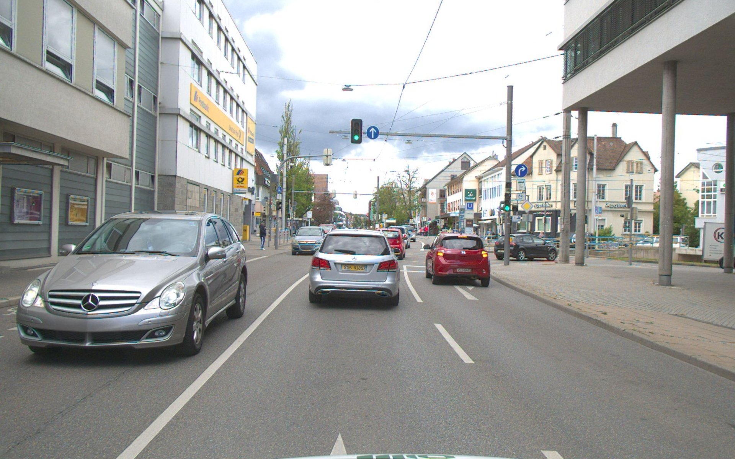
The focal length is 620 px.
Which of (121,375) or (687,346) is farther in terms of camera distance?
(687,346)

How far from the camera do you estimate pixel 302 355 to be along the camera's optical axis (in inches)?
291

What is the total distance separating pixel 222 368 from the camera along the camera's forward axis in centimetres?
674

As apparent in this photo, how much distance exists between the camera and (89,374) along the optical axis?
6.32 meters

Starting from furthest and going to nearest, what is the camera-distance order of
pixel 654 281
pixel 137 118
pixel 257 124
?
pixel 257 124
pixel 137 118
pixel 654 281

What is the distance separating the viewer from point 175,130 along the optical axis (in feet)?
99.2

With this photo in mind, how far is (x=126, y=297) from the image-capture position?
6.98 metres

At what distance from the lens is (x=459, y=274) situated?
17556 millimetres

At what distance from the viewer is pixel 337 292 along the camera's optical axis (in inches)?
444

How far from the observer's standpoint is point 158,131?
29.9 meters

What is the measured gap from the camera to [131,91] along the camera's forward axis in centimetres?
2655

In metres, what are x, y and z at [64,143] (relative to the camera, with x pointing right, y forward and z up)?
(-9.53, 19.09, 2.43)

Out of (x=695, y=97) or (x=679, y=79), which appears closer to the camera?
(x=679, y=79)

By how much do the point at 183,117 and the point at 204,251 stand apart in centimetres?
2410

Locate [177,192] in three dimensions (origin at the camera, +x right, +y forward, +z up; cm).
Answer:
(-962, 3037, 156)

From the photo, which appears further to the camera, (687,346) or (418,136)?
(418,136)

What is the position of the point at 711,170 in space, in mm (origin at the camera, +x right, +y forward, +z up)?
(33120, 60653, 5133)

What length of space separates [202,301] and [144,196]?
22690 mm

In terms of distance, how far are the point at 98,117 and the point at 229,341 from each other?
15.1m

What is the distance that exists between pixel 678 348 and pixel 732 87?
1863cm

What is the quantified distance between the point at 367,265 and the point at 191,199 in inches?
930

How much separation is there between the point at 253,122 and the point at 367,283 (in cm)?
4321

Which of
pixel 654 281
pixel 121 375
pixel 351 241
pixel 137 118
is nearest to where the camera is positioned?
pixel 121 375
